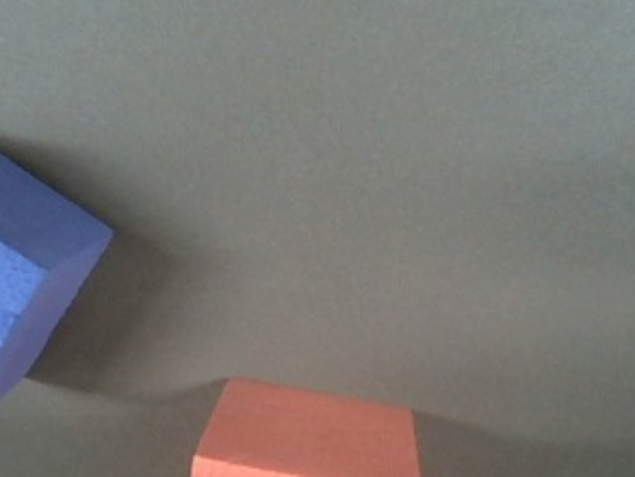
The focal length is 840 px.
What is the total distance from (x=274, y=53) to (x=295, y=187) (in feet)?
0.13

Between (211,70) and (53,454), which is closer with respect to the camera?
(211,70)

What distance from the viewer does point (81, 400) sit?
0.27 m

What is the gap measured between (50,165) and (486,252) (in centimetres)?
13.4

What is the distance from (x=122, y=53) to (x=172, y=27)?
0.054 feet

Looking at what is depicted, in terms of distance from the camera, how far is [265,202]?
0.26m

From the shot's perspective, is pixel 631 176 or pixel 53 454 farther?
pixel 53 454

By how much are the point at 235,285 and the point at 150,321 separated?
0.098 ft

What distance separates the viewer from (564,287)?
258 millimetres

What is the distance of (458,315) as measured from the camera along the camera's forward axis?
260mm

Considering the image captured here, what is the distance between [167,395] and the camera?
0.879ft

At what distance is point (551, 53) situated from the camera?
0.25 m

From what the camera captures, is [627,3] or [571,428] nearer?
[627,3]

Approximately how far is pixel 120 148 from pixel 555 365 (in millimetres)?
149

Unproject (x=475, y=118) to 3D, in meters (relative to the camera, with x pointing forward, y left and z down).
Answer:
(0.251, -0.046, -0.034)

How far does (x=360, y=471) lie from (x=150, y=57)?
0.435 feet

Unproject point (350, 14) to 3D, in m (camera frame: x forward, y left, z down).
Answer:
(0.247, -0.009, -0.062)

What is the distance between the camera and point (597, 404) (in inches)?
10.37

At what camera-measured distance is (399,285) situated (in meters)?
0.26

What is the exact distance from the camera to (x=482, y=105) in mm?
250

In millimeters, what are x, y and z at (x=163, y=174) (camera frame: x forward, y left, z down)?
(257, 46, -19)
